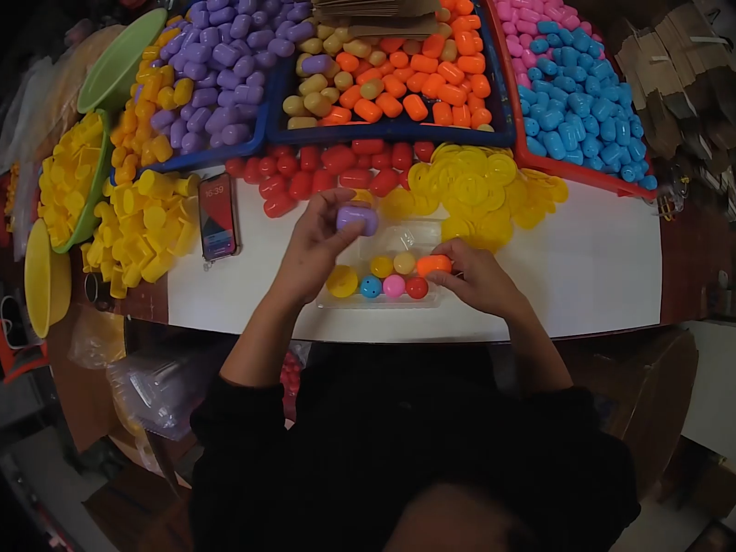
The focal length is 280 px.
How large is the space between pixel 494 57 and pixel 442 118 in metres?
0.165

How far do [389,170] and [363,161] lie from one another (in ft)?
0.135

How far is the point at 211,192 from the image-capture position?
1.398 feet

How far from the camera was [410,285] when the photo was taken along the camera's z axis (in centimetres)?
38.1

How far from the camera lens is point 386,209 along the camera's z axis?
426 millimetres

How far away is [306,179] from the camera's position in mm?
411

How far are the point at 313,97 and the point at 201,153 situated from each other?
0.673ft

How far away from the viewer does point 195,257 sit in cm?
43.6

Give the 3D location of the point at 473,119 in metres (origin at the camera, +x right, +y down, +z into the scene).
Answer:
(0.169, -0.259, 0.391)

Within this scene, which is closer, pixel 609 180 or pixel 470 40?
pixel 470 40

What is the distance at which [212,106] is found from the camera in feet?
1.155

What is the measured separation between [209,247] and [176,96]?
263 mm

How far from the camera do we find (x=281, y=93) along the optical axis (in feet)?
1.215

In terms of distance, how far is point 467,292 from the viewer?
1.034 ft

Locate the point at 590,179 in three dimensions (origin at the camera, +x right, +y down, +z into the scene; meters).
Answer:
(0.388, -0.173, 0.364)

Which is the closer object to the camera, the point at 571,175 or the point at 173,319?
the point at 571,175

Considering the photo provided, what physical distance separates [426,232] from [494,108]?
0.243 metres

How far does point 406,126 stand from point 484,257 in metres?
0.245

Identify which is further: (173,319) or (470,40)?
(173,319)

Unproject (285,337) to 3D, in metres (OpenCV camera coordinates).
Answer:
(-0.093, 0.068, 0.300)

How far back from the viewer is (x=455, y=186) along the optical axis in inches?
14.95
